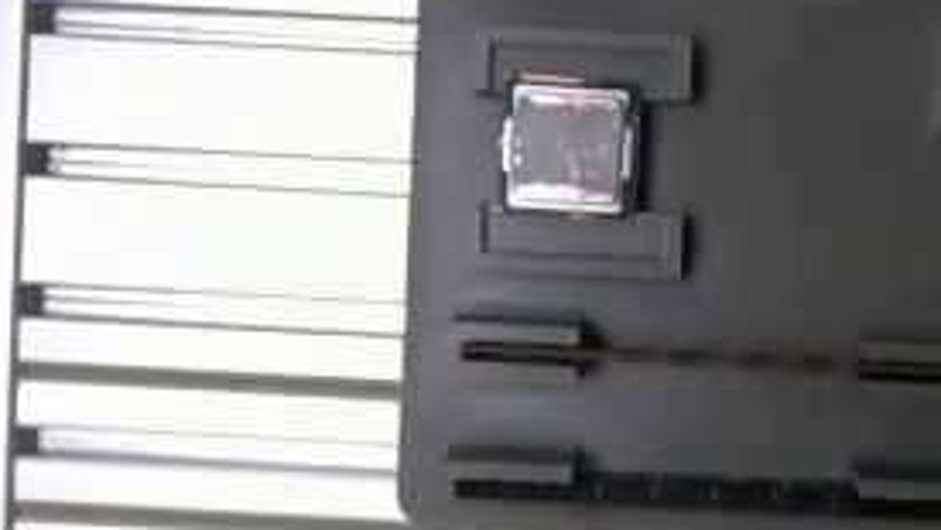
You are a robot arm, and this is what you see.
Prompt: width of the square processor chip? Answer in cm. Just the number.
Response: 3.5

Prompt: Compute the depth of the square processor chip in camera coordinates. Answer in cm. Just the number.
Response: 35.7

